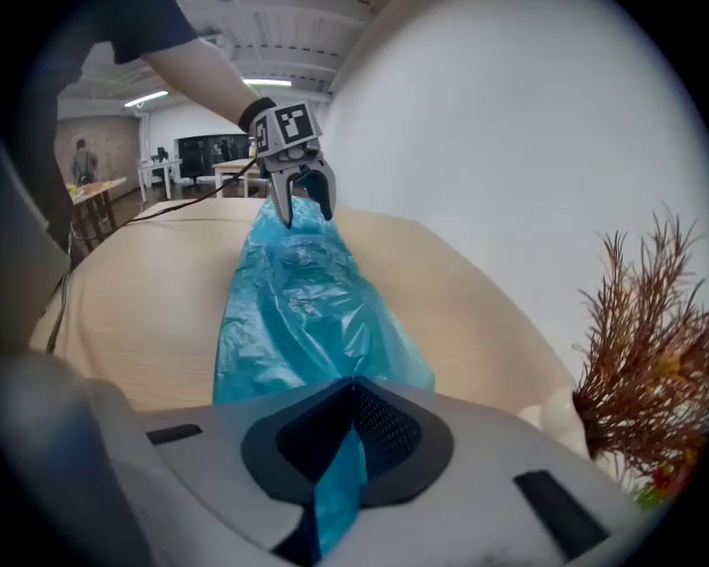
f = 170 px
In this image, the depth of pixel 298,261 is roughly 25.6 cm.
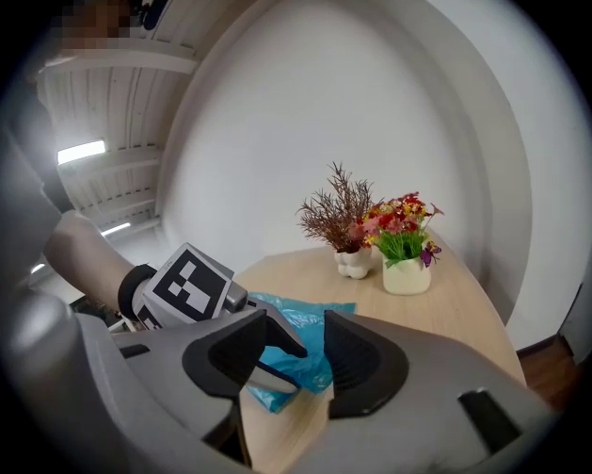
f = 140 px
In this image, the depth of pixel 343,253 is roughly 36.8 cm.
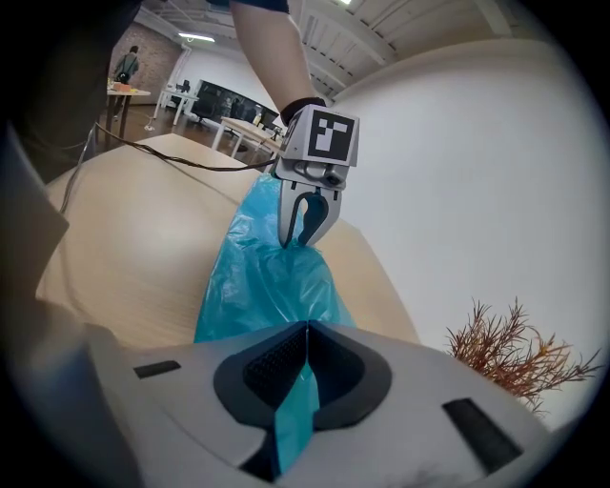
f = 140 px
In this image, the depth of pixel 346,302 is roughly 29.3 cm.
